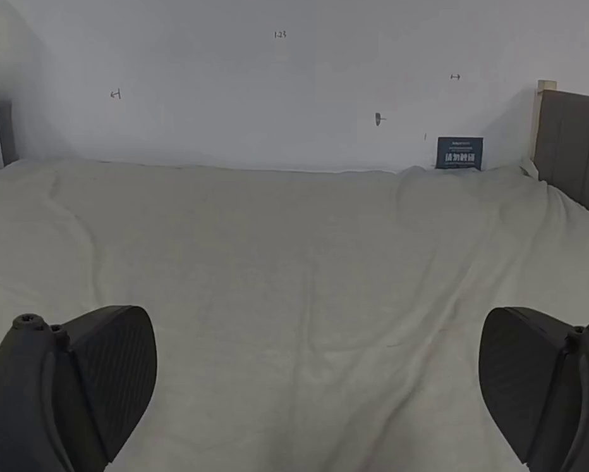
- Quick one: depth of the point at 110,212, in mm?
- The depth is 818 mm.
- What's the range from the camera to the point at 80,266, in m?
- It's about 0.609 m away.
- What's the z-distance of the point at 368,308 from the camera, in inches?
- Maybe 21.2 in.
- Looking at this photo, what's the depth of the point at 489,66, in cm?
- 102.7 cm from the camera.
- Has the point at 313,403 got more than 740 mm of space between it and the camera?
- Nope.
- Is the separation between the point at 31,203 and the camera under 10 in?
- Nope.
